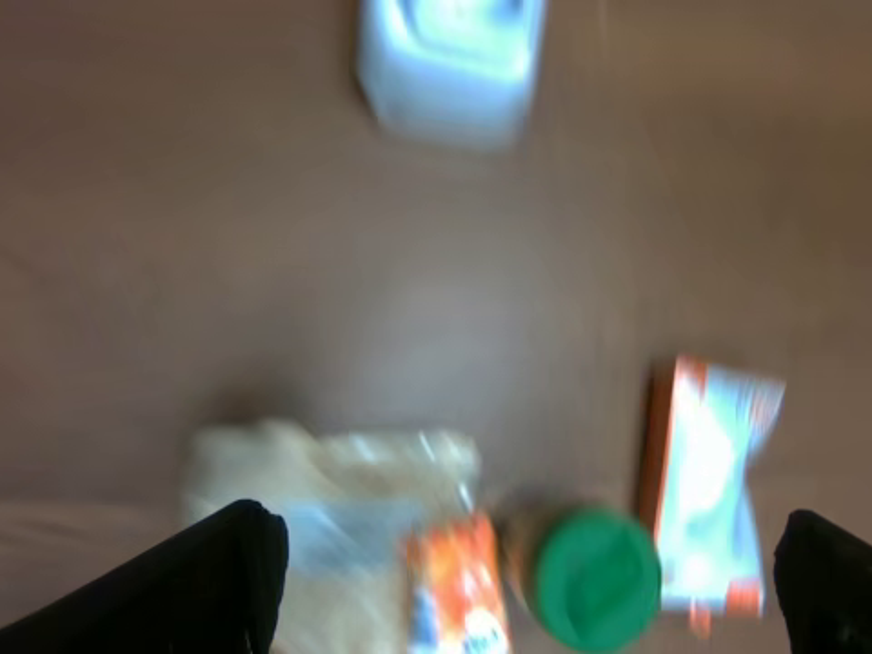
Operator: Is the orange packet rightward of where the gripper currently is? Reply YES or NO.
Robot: NO
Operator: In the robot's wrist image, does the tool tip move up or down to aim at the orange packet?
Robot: down
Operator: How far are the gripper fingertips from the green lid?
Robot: 19.9 centimeters
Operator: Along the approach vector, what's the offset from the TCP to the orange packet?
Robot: 13.0 centimeters
